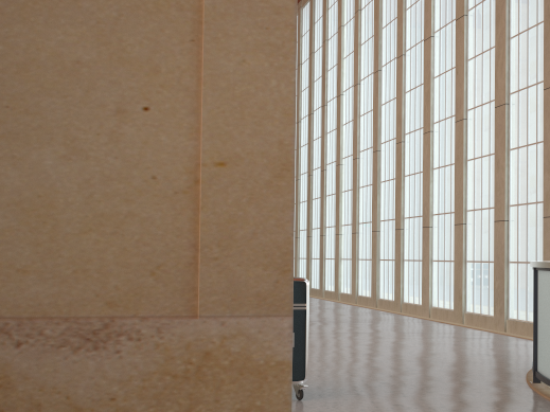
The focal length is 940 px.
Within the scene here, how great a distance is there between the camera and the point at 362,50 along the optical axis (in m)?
43.8

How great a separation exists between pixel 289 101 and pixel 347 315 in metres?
24.0

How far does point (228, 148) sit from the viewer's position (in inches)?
216

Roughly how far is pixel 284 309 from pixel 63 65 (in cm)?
185

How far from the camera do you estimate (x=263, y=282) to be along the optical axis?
5.49 meters

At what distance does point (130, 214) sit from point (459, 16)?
27703 mm

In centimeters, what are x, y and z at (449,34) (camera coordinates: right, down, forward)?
(614, -605, 3266)

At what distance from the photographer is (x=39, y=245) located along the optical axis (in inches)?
209

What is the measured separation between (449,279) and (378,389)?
65.1ft

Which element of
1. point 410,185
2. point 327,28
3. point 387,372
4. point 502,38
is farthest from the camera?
point 327,28

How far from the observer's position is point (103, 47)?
5423mm

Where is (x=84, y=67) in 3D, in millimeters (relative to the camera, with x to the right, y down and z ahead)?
(-1055, -773, 5399)

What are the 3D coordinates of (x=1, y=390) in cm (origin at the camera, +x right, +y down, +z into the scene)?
(-146, 99, 520)

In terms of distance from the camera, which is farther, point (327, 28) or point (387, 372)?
point (327, 28)

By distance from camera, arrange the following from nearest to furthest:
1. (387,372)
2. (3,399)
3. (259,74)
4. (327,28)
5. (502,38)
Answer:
(3,399)
(259,74)
(387,372)
(502,38)
(327,28)

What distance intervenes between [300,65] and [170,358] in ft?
172

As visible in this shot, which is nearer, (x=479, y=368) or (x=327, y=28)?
(x=479, y=368)

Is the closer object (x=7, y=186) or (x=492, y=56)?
(x=7, y=186)

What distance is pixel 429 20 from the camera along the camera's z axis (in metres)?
34.3

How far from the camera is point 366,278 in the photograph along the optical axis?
4221cm

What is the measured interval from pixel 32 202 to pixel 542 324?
9030 millimetres

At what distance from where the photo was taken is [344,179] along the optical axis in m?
46.3

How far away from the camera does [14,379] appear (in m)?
5.22
